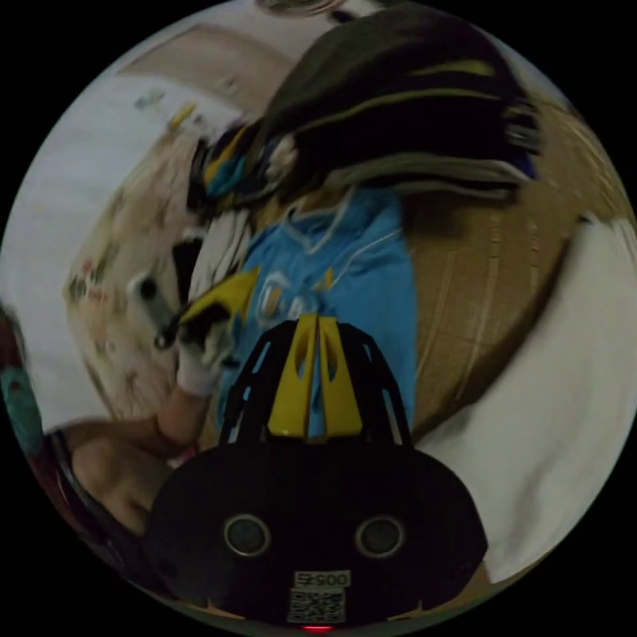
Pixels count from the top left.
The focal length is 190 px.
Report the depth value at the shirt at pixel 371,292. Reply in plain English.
Somewhere near 31.4 centimeters.
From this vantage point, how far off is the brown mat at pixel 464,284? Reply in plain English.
22.0 centimeters from the camera.
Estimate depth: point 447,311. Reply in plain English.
About 23.4 centimeters from the camera.
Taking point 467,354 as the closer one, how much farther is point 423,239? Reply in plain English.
My estimate is 5.7 centimeters.
